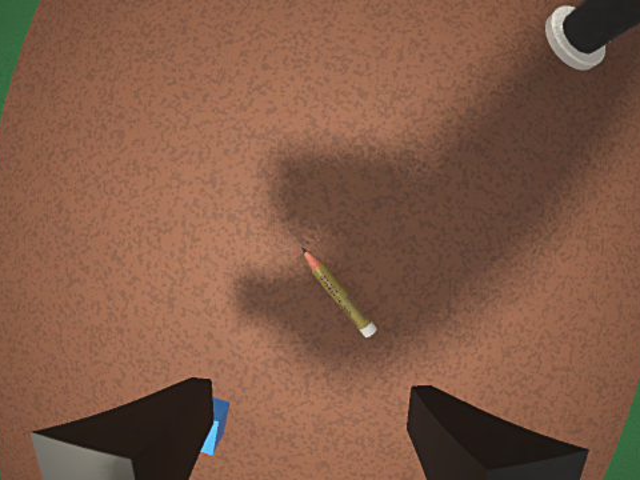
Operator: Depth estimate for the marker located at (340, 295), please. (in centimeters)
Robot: 39.0 cm
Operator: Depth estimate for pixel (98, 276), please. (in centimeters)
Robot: 41.2 cm
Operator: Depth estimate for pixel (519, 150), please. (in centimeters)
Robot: 39.8 cm
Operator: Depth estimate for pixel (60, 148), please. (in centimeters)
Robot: 41.0 cm
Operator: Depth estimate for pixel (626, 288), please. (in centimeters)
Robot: 39.7 cm
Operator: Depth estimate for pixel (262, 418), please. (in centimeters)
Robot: 41.0 cm
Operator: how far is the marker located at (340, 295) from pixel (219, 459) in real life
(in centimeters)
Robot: 25.7 cm
